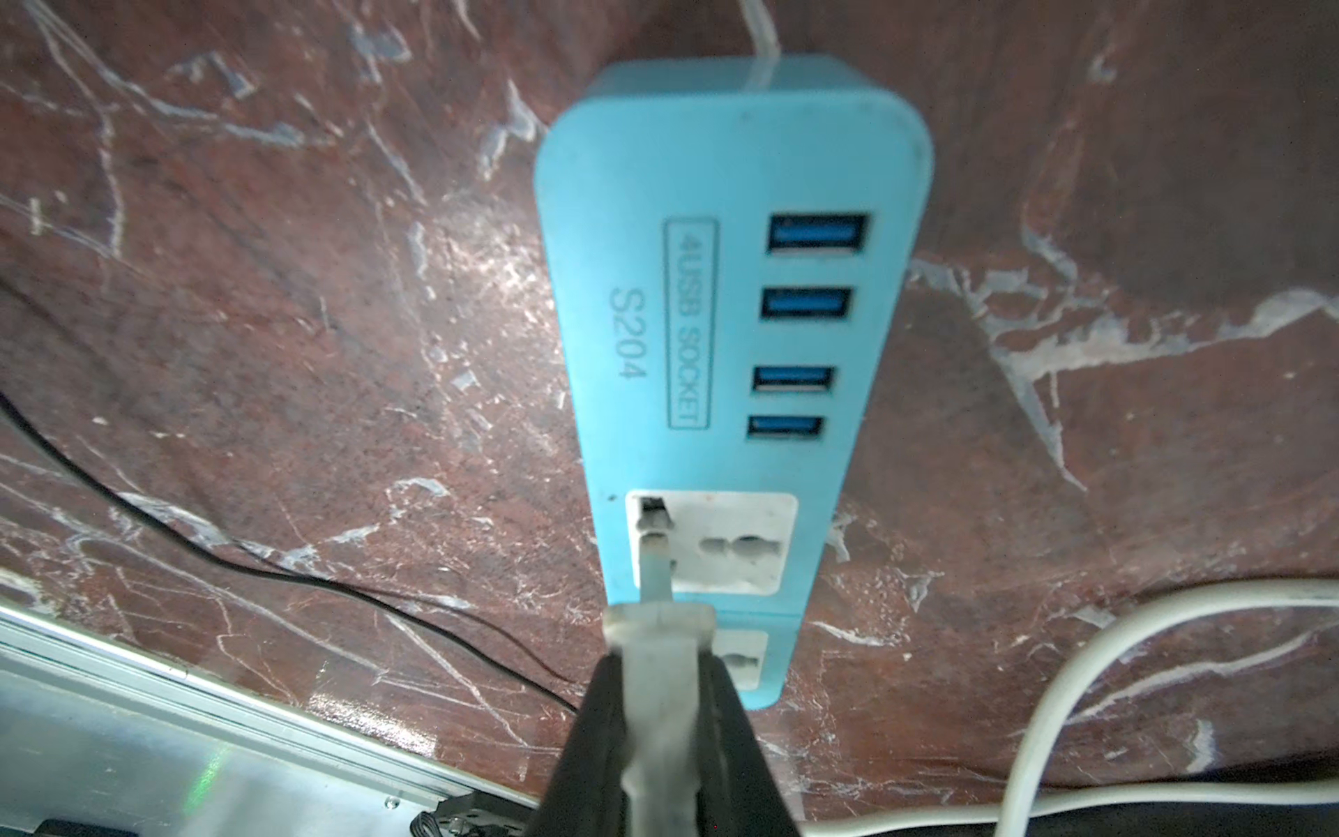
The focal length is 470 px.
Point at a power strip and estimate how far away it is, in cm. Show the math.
Location: (724, 304)
Edge pixels: (558, 315), (866, 405)
Size in pixels = sqrt((866 - 558)**2 + (405 - 315)**2) = 321 px
Physical size ~ 5.0 cm
Distance = focal length * physical size / size in pixels = 470 * 5.0 / 321 = 7.3 cm
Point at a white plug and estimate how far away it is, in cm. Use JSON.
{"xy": [656, 630], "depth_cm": 7.8}
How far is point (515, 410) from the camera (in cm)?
12.3
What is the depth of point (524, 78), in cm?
7.9
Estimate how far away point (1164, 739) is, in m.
0.221
